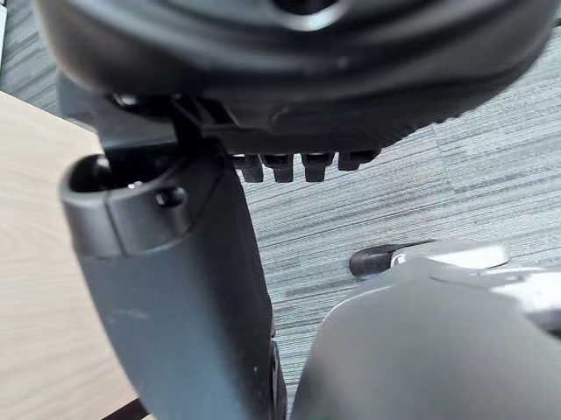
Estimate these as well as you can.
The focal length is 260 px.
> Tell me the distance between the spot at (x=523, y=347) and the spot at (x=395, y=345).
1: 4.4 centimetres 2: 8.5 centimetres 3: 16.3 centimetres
1
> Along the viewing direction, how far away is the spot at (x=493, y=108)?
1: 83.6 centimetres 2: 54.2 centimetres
2
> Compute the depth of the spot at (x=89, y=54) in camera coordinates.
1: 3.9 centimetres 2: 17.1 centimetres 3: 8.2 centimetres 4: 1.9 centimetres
1
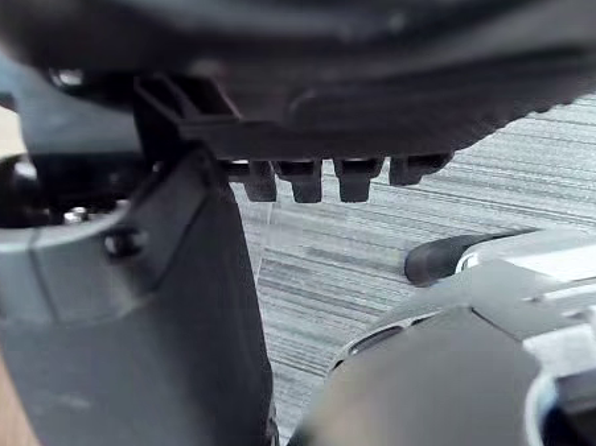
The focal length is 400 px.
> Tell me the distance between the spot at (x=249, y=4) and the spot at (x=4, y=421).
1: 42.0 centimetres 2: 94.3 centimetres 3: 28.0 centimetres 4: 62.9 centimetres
2
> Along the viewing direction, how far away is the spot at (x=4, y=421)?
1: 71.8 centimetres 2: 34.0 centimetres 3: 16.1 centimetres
1
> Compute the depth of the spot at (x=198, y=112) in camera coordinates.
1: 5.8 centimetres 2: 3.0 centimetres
1
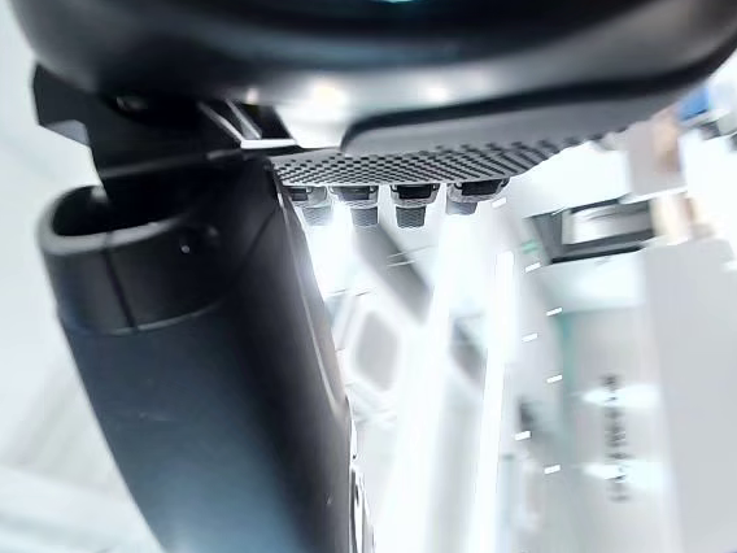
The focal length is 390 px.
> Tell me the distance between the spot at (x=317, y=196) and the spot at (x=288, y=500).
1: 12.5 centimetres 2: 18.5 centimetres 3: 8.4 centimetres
3
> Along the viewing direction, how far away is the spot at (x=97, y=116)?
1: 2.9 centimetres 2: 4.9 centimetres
2
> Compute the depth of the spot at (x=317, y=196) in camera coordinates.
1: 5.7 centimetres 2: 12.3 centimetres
2
